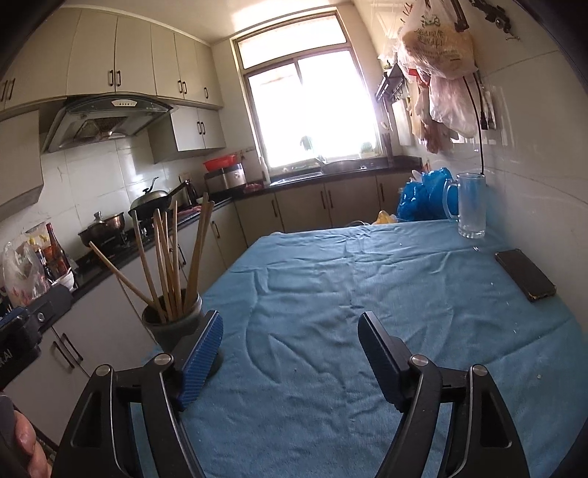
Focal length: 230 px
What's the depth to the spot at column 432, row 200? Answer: ~0.67 metres
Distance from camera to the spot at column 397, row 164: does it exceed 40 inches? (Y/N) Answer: Y
